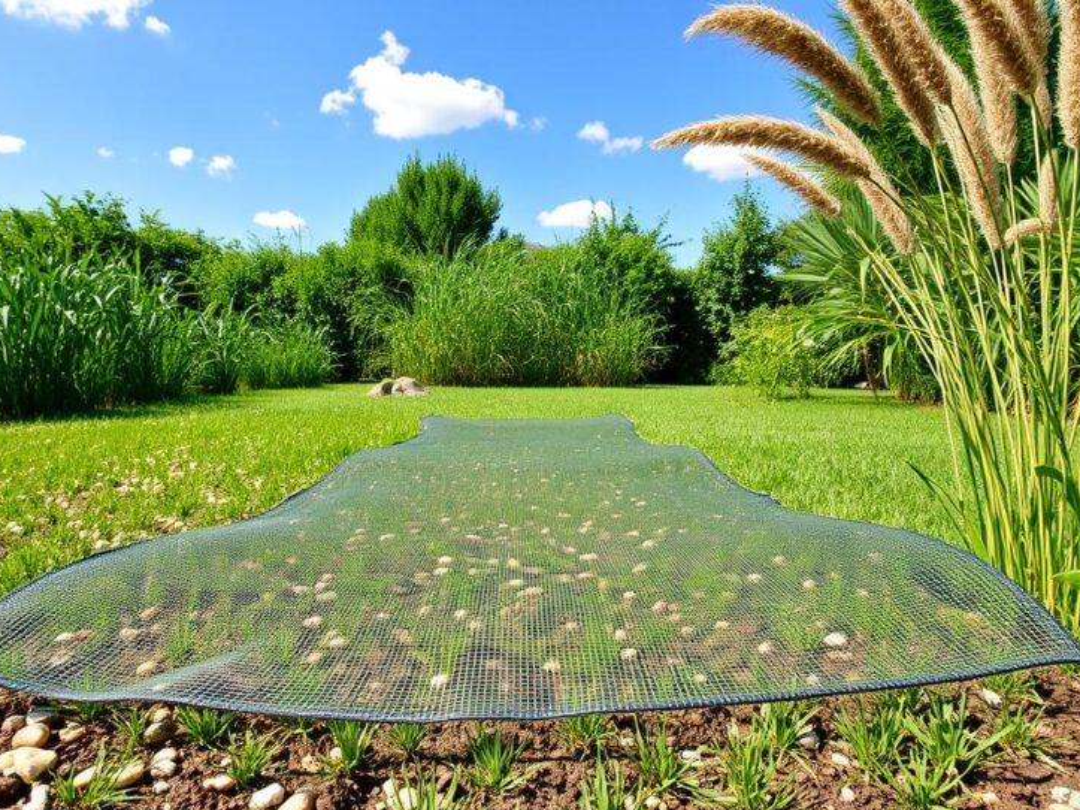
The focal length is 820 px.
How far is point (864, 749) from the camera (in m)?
0.923
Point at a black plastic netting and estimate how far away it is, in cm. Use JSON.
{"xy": [504, 591], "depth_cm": 121.5}
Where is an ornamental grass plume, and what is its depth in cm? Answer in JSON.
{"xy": [768, 139], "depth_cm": 108.5}
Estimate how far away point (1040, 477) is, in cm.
111.5
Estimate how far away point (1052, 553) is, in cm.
115.5
